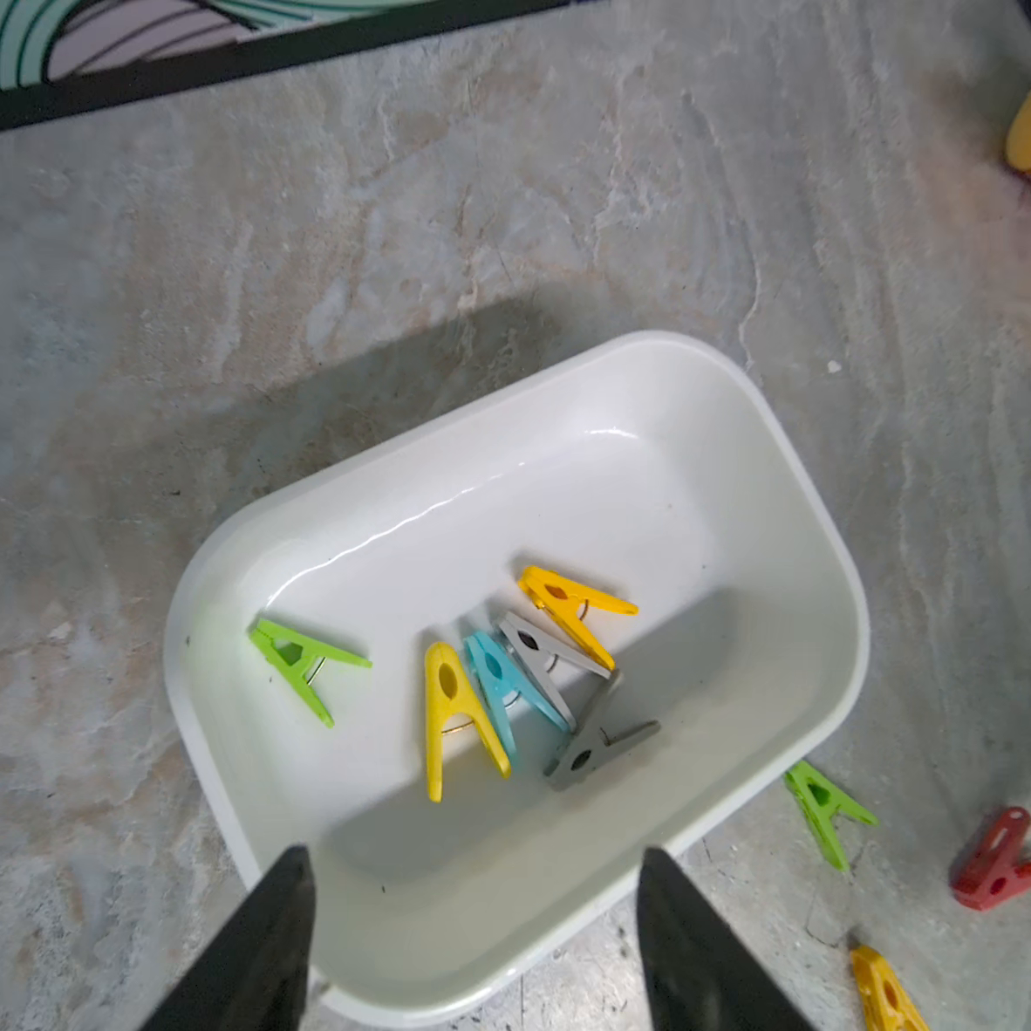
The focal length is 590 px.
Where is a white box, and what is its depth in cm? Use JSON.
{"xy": [555, 489], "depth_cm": 28.5}
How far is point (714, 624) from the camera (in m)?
0.288
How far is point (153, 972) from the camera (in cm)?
21.8
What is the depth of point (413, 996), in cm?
18.1
